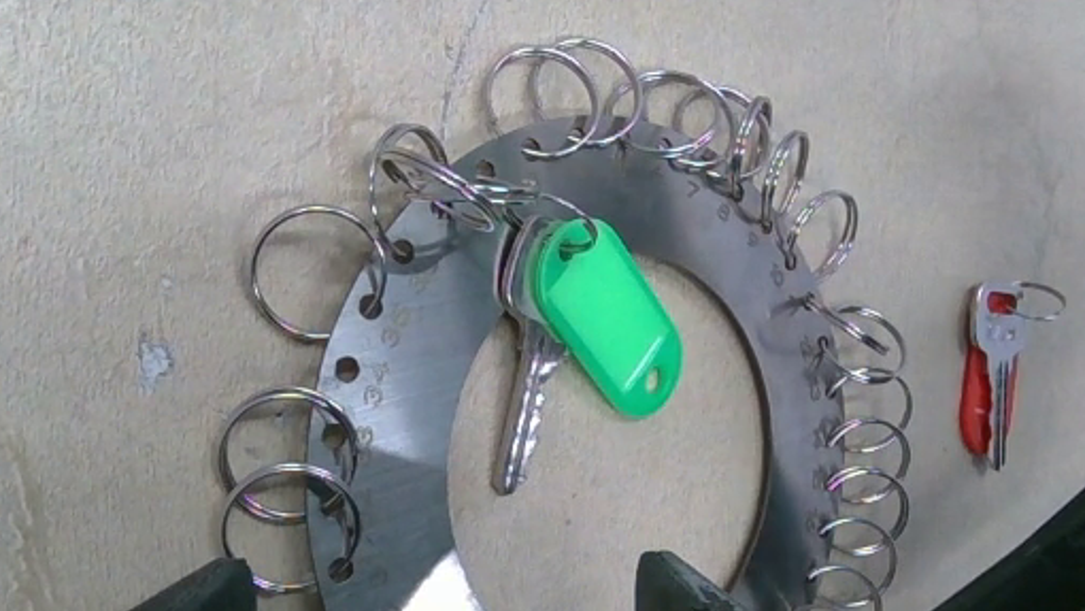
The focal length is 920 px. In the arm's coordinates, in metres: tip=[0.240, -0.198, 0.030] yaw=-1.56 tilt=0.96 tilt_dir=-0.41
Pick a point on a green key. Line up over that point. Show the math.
Green key: pixel (594, 299)
Going straight down, the gripper lands at: (399, 561)
Offset right in the picture ≈ 0.038 m
Offset up in the picture ≈ 0.050 m
Picture right, in the arm's axes = (cos(yaw), sin(yaw)) = (cos(-1.56), sin(-1.56)) = (0.011, -1.000)
Picture up, in the arm's axes = (-sin(yaw), cos(yaw)) = (1.000, 0.011)
Move = offset right × picture right + offset up × picture up = 0.038 × (0.011, -1.000) + 0.050 × (1.000, 0.011) = (0.050, -0.037) m
New position = tip + move = (0.240, -0.198) + (0.050, -0.037) = (0.290, -0.235) m
Distance to move = √(0.050² + (-0.037)²) = 0.062 m
Already lined up (within 0.02 m)? 0.062 ≥ 0.02, so no
